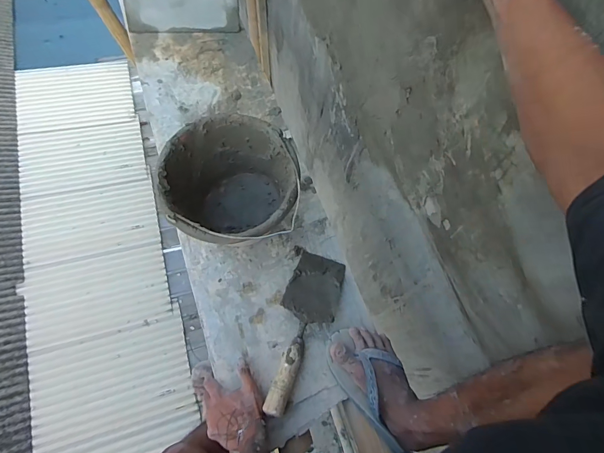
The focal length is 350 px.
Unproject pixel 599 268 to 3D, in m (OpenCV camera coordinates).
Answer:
(0.197, 0.028, 0.229)

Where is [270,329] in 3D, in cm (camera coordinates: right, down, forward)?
(-5.7, 18.7, 63.1)

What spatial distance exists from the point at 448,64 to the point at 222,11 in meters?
0.667

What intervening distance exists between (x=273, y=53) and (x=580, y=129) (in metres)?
1.484

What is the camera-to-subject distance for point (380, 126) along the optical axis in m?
0.779

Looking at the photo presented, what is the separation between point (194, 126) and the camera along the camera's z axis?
62.0 centimetres

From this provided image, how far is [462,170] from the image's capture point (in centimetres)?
55.3

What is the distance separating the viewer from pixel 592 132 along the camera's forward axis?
0.265 m

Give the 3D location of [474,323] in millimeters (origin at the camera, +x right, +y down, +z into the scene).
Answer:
(316, 179, 637)

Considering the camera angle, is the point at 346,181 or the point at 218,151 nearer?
the point at 218,151

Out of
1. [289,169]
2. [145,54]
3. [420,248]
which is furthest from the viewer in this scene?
[145,54]

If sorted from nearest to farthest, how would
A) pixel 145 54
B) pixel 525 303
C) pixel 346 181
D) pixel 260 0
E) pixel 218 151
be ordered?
pixel 525 303
pixel 218 151
pixel 145 54
pixel 346 181
pixel 260 0

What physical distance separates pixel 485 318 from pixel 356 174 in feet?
1.768

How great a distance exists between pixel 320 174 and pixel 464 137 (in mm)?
835

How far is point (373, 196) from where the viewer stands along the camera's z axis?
3.071 feet

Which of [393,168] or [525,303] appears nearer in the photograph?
[525,303]

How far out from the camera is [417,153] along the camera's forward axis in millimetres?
661

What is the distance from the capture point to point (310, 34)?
41.28 inches

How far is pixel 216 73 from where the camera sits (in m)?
0.873

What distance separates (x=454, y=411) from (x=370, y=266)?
2.118 feet

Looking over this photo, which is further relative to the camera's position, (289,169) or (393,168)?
(393,168)

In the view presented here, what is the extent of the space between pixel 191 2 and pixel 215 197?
0.559 metres

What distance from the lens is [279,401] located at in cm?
54.7
